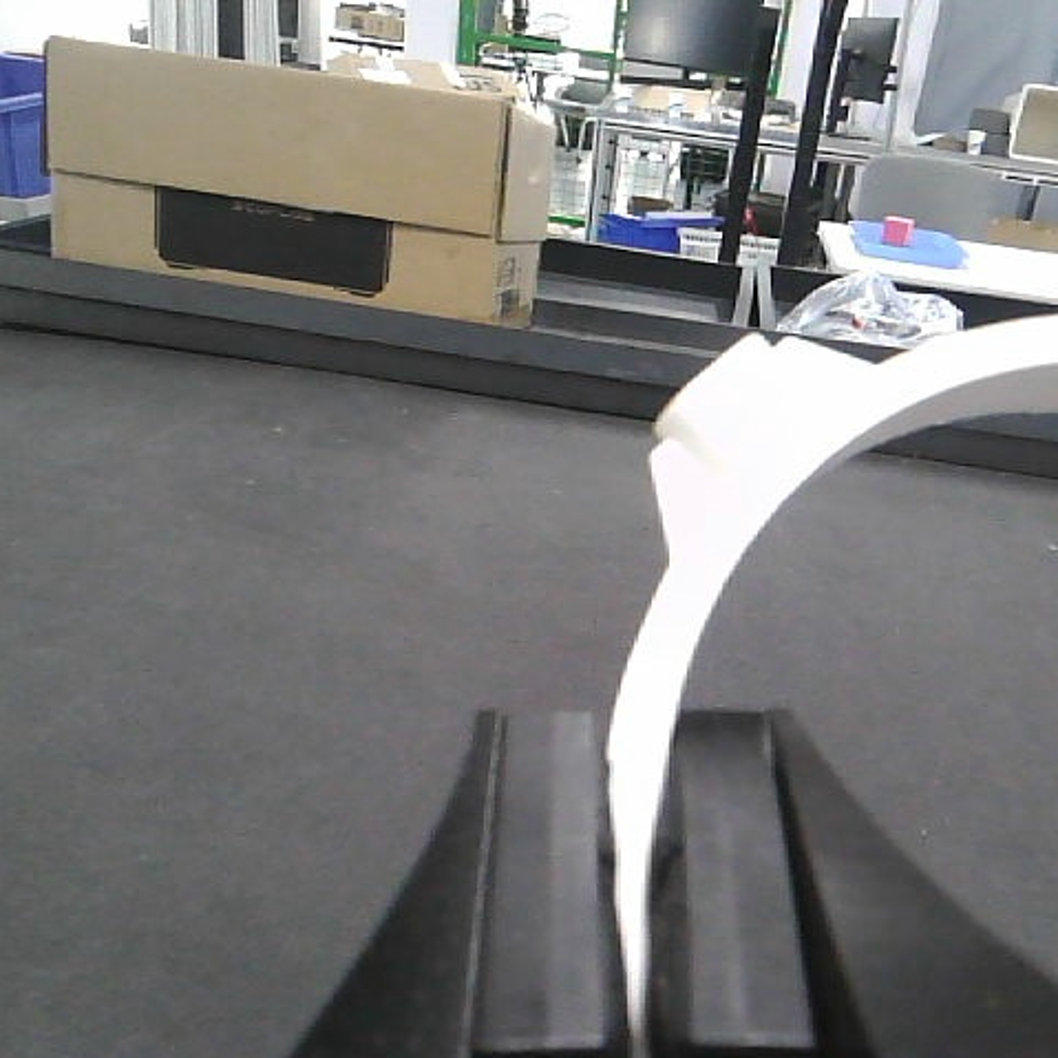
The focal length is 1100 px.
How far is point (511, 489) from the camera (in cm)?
92.6
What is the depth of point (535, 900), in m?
0.08
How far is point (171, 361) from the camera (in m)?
1.12
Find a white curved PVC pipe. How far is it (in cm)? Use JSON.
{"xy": [783, 409], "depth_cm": 13.3}
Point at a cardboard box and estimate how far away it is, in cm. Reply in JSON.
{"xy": [400, 197], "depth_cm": 108.4}
